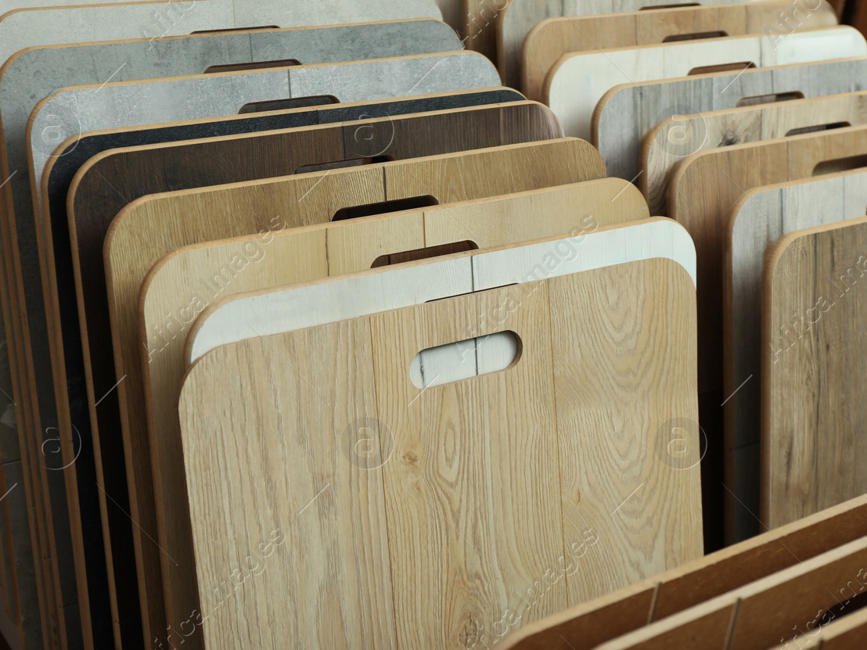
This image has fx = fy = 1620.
Looking at this photo, what's the depth of the cut-out handle hole located at (465, 360)?
Options: 2.24 metres | 0.47 metres | 0.80 metres | 1.33 metres
1.33 metres
At what distance from the camera does pixel (788, 267) appear?
Options: 0.96 metres | 1.44 metres | 2.16 metres
1.44 metres
What's the camera's distance to pixel (120, 554)?
Options: 2.49 metres | 1.41 metres | 0.45 metres | 0.80 metres
1.41 metres
Compute the depth of pixel (679, 328) in camera coordinates.
Options: 0.83 metres | 0.48 metres | 1.42 metres
1.42 metres
the depth at pixel (351, 504)?
Options: 2.76 metres | 1.30 metres | 0.62 metres
1.30 metres
